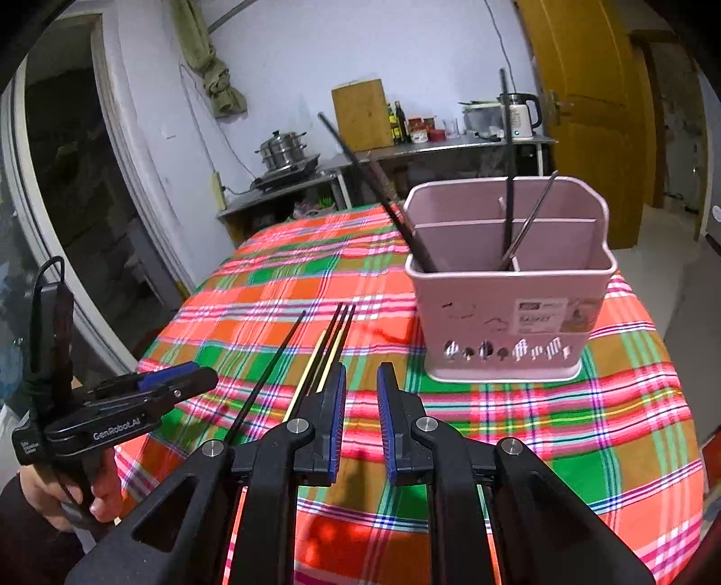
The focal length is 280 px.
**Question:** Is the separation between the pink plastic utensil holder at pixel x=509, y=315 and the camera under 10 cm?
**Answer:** No.

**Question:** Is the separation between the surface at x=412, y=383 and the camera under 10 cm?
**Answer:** No.

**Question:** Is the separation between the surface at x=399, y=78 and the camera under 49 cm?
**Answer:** No.

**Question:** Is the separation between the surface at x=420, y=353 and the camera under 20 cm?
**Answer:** No.

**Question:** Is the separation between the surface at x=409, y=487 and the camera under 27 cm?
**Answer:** Yes.

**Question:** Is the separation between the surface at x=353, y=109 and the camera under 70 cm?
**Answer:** No.

